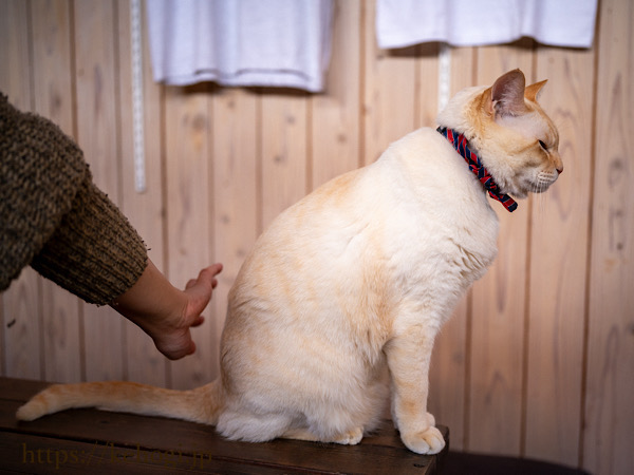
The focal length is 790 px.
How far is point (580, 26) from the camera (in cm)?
97.1
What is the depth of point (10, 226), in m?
0.587
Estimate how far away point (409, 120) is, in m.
1.074
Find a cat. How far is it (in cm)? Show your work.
Pixel: (359, 285)
Endpoints: (17, 416), (545, 116)
Apparent size = sqrt((545 - 17)**2 + (416 - 116)**2) = 607 px
Real size ~ 58.0 cm
Depth = focal length * real size / apparent size = 790 * 58.0 / 607 = 75.5 cm
